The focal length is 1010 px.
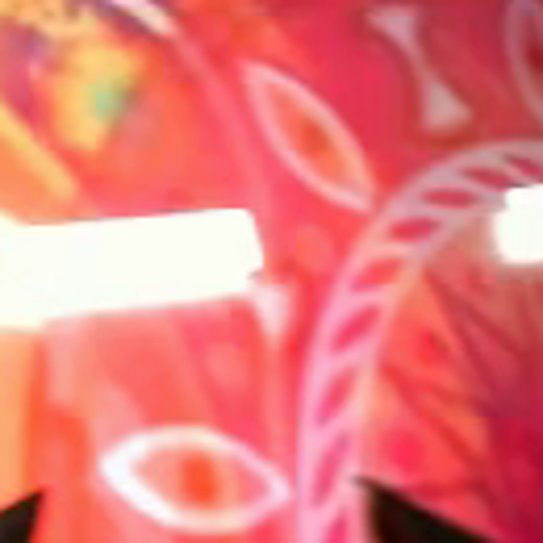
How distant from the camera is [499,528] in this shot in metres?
0.475

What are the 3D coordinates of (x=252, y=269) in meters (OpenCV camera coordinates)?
(-0.008, -0.001, 0.436)

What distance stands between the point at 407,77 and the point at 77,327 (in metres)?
0.216

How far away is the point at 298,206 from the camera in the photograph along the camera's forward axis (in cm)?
45.5

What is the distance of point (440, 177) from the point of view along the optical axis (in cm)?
50.1

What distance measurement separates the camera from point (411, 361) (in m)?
0.469

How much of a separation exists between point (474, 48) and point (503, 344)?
15.3 cm

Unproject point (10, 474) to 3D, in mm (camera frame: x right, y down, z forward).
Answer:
(-97, 75, 363)

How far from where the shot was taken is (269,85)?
46.1 cm

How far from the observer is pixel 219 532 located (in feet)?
1.314

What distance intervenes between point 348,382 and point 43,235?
0.150 meters

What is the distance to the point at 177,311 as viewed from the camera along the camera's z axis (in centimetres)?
41.3

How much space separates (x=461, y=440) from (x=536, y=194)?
14.0 centimetres

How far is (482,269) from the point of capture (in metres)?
0.502

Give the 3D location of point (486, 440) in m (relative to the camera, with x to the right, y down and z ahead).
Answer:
(0.103, 0.081, 0.482)

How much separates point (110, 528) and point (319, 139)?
7.93 inches

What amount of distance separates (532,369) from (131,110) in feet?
0.774

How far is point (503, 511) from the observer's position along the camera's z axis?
47.9 cm
